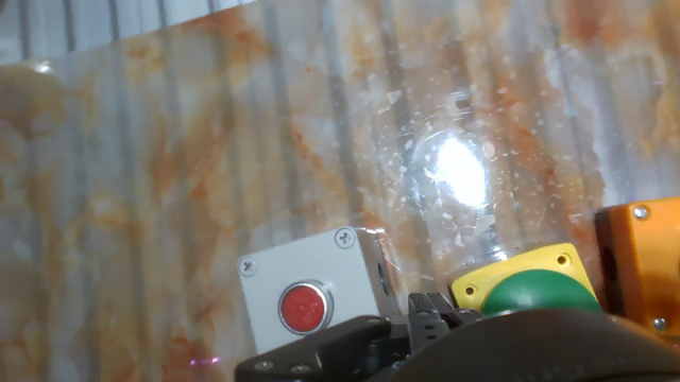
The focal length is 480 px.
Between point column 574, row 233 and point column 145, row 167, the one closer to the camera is point column 574, row 233.
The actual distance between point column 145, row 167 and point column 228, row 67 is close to 106 mm.
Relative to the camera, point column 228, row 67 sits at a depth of 385 mm.
